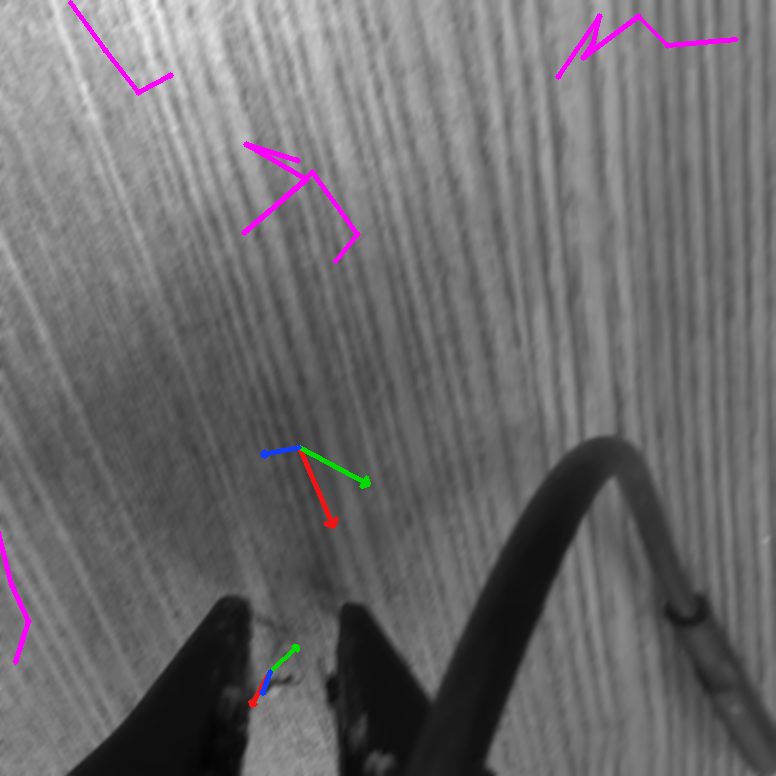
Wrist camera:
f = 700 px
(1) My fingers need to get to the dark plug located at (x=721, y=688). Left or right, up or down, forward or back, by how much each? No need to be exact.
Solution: 3 in right, then 1 in down, then 1 in forward.
